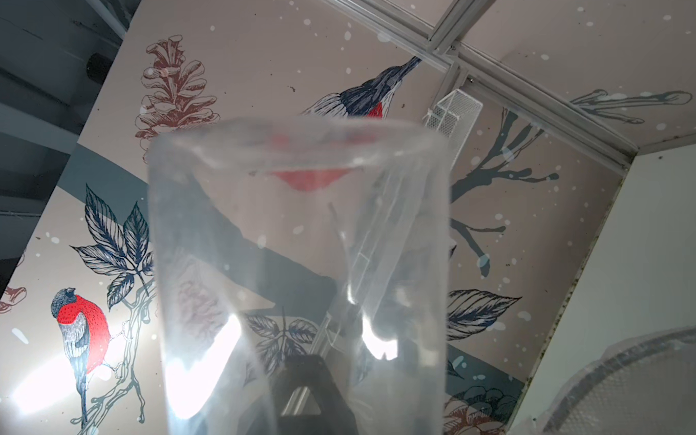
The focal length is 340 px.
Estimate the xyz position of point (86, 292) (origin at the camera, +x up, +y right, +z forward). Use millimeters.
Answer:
(-135, -506, 599)

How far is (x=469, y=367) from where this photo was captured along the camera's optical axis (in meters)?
0.71

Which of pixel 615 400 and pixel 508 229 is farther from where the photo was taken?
pixel 508 229

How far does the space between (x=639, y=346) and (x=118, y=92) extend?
2.581 ft

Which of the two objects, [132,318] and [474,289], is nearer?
[132,318]

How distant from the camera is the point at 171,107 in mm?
634

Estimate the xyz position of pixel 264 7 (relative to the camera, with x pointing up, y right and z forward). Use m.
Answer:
(0.372, -0.164, 0.666)

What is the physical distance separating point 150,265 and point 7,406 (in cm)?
37.6

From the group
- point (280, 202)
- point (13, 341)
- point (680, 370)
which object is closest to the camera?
point (280, 202)

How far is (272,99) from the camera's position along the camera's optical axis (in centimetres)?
66.6

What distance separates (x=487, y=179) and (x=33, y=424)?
3.265ft

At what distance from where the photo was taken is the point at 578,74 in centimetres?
64.6

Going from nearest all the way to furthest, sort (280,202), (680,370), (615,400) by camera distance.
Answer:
(280,202)
(680,370)
(615,400)

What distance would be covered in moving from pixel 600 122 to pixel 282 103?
601mm

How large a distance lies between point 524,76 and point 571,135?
0.498ft

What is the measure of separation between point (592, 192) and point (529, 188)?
0.430 feet

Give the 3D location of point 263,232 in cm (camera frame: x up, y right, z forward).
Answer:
(-0.3, -1.8, 6.9)

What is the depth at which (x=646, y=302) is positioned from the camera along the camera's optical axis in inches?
21.67

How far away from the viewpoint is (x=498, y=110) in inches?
29.06

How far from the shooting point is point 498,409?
0.72 m

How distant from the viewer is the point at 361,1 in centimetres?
67.3

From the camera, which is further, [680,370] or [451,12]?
[451,12]

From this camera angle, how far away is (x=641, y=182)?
2.178 ft
